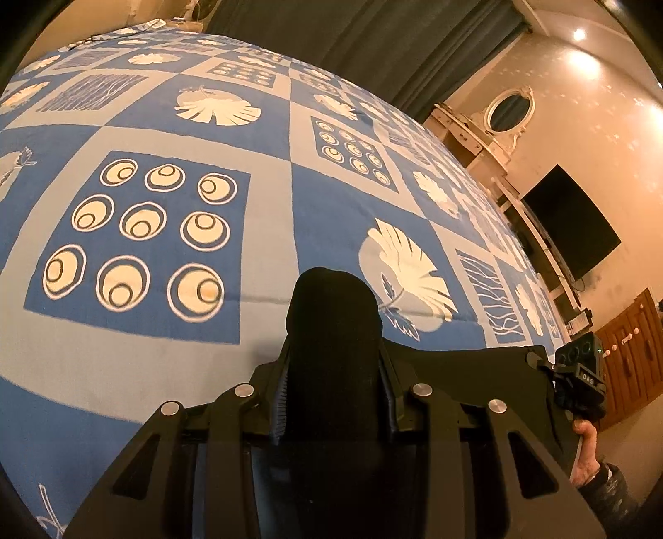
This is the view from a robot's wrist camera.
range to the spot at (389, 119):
0.826 m
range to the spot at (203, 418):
0.065 m
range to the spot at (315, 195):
0.247 m
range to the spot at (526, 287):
0.534 m
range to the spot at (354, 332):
0.101 m
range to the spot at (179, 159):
0.180 m
